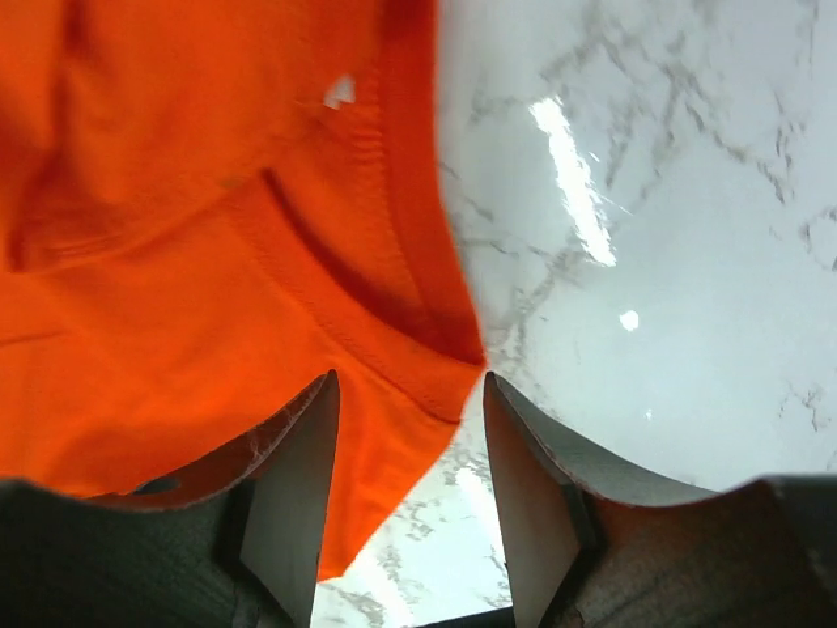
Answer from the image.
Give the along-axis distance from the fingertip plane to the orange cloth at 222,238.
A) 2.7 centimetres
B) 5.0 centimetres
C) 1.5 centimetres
B) 5.0 centimetres
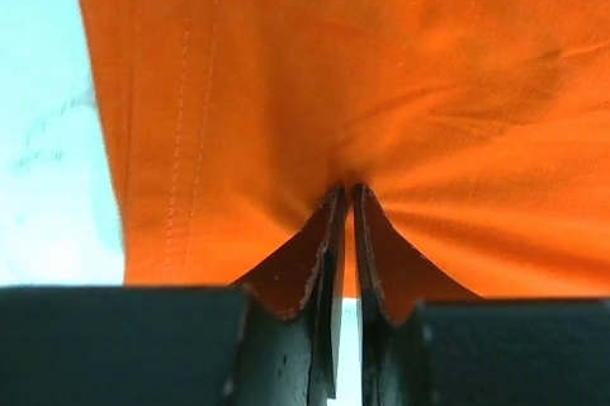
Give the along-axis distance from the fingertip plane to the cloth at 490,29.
1.3 centimetres
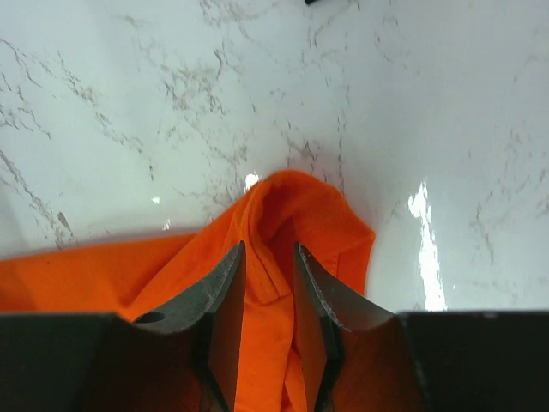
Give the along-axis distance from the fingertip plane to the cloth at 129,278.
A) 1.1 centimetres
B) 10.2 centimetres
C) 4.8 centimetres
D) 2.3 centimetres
D) 2.3 centimetres
